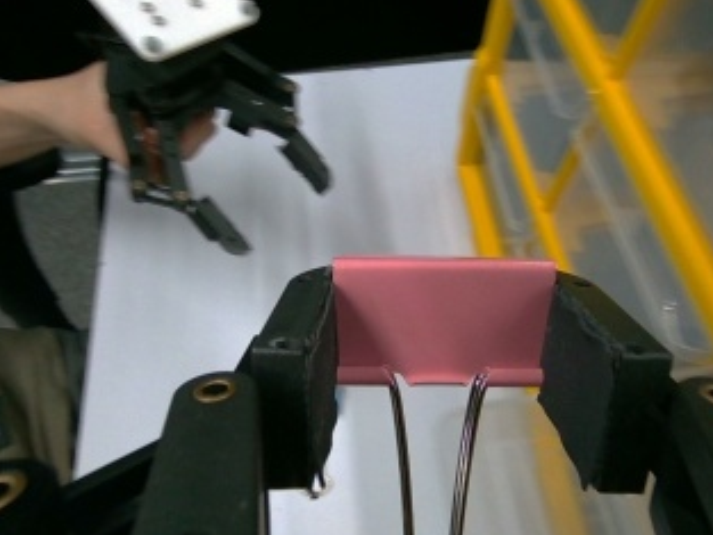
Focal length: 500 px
So how far away from us is the yellow drawer organizer at (577,142) in this picture (centimetres)?
Answer: Its depth is about 22.4 cm.
What's the camera-distance offset of the point at (415,474) beyond the red binder clip at (438,317) (centimetres)?
Answer: By about 24.5 cm.
So how far away from us is the point at (76,258) in this picture (centimetres)?
Answer: 117.2 cm, roughly.
quick check: the point at (443,155) or the point at (620,96) closer to cam?
Answer: It's the point at (620,96).
Depth estimate for the point at (1,306), please. Use centimetres.
Answer: Maybe 57.5 cm.
